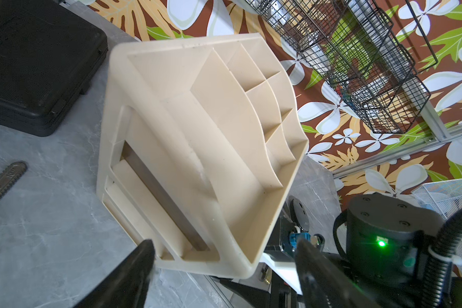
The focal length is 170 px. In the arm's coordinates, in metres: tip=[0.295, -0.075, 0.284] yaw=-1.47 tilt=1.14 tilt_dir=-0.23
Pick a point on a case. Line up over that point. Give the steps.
Case: at (32, 67)
Where the gripper would land: (126, 263)
Offset right in the image ≈ -0.209 m
Offset up in the image ≈ 0.232 m
Image right, in the arm's axes = (cos(yaw), sin(yaw)) = (cos(-1.47), sin(-1.47)) = (0.101, -0.995)
Image up, in the arm's axes = (-sin(yaw), cos(yaw)) = (0.995, 0.101)
Move = offset right * image right + offset up * image up = -0.209 * (0.101, -0.995) + 0.232 * (0.995, 0.101) = (0.210, 0.231) m
Target = tip + move = (0.295, -0.075) + (0.210, 0.231) = (0.505, 0.156) m
Distance to move = sqrt(0.210^2 + 0.231^2) = 0.312 m
Already lined up (within 0.02 m)? 0.312 >= 0.02, so no
